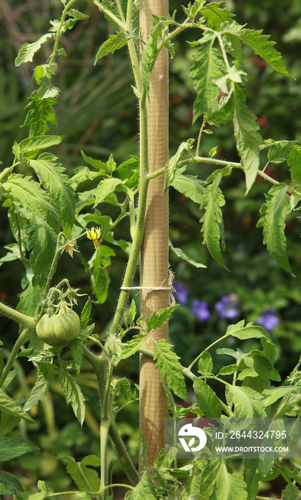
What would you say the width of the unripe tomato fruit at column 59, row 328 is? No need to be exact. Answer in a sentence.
My estimate is 4 centimetres.
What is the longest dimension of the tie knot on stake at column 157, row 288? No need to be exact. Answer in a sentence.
I'd guess 6 centimetres.
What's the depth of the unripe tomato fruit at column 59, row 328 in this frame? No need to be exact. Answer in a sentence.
I'd estimate 72 centimetres.
